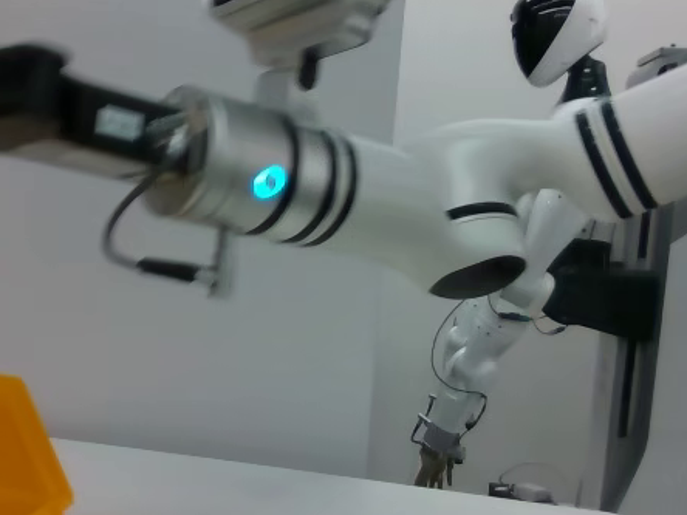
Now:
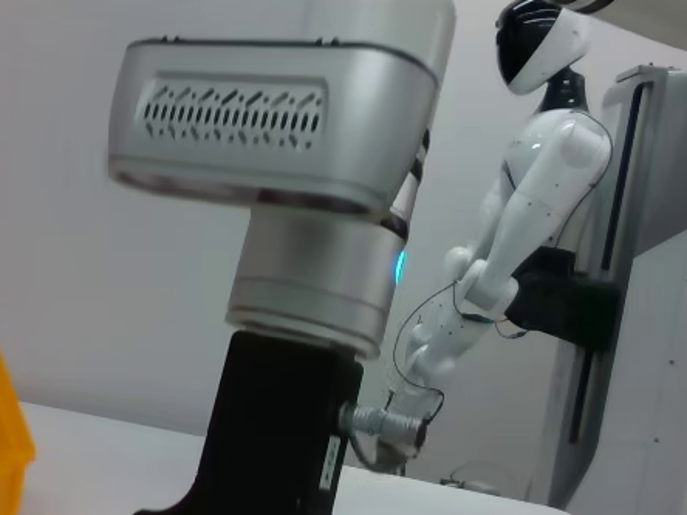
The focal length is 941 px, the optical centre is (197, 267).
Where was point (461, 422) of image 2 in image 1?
[506, 423]
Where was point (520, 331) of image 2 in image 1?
[559, 327]
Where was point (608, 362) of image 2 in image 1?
[653, 353]
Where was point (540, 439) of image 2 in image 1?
[589, 436]
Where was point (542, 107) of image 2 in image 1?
[564, 97]
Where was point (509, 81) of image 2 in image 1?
[528, 73]
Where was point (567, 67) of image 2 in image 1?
[586, 55]
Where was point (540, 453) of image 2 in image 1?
[590, 450]
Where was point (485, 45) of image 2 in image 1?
[500, 39]
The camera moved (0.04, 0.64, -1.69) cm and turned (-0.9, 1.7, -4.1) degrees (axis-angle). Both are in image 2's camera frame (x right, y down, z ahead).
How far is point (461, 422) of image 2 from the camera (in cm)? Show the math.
Match in image 1: (506, 423)
Lens distortion: small
Corrected for the turn = (506, 423) rotated by (0.9, -1.7, 4.1) degrees = (463, 427)
Disparity in y = 427 - 422 = 5 px, too small to triangulate
Depth: about 236.1 cm
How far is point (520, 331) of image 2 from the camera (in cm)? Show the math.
Match in image 1: (559, 327)
Lens distortion: small
Corrected for the turn = (559, 327) rotated by (0.9, -1.7, 4.1) degrees = (522, 336)
Disparity in y = 336 - 331 = 5 px, too small to triangulate
Depth: about 231.5 cm
